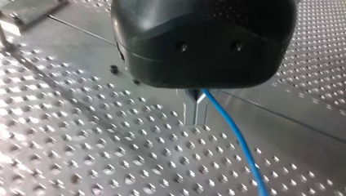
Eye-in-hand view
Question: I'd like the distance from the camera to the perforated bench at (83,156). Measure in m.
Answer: It's 0.229 m away.

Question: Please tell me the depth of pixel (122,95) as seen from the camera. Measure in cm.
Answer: 28.4 cm.

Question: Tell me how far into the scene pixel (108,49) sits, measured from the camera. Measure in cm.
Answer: 33.1 cm.

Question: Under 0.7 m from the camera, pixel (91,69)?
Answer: Yes

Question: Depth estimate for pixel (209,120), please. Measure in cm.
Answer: That's 28.7 cm.

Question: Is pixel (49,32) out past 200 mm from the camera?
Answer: Yes

